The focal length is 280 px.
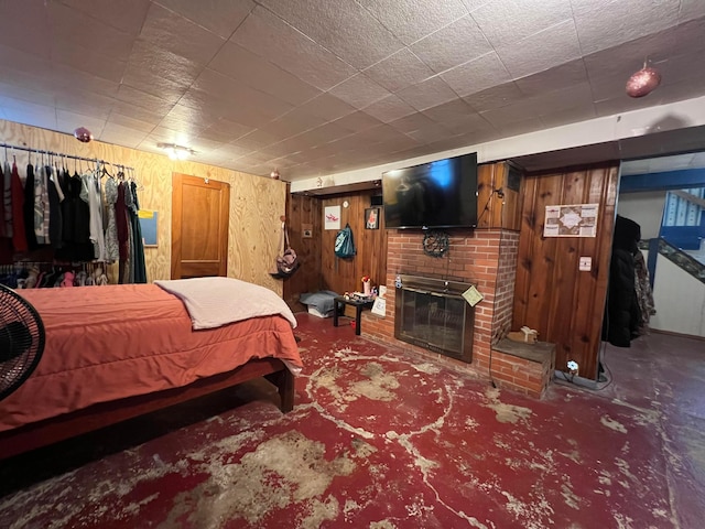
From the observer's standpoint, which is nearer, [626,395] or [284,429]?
[284,429]

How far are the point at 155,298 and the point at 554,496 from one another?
2.69 metres

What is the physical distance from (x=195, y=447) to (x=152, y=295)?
1.06 m

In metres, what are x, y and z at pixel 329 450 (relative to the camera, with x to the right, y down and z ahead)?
(-0.14, 1.17, 1.74)

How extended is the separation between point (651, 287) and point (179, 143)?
726 cm

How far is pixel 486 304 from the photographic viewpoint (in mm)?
2834

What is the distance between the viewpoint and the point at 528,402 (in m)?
2.38

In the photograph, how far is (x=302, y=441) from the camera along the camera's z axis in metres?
1.81

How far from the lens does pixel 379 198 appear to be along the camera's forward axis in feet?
14.8

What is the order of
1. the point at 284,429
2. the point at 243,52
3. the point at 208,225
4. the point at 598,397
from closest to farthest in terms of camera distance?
the point at 243,52 → the point at 284,429 → the point at 598,397 → the point at 208,225

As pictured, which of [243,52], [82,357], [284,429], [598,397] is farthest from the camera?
[598,397]

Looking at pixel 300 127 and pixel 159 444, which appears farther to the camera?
pixel 300 127

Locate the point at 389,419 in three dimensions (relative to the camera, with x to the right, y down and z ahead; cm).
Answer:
(28, 116, 207)

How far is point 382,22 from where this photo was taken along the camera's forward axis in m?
1.33

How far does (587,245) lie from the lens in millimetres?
2713

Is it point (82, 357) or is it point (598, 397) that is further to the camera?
point (598, 397)

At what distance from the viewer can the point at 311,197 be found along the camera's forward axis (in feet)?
17.6

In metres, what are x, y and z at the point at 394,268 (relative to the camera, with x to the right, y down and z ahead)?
(0.57, 0.05, 3.70)

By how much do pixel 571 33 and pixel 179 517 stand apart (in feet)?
9.73

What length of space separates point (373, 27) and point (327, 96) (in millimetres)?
728

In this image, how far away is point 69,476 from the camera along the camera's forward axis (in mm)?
1484

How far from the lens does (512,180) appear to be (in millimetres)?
2852

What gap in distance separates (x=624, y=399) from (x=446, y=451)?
193 cm
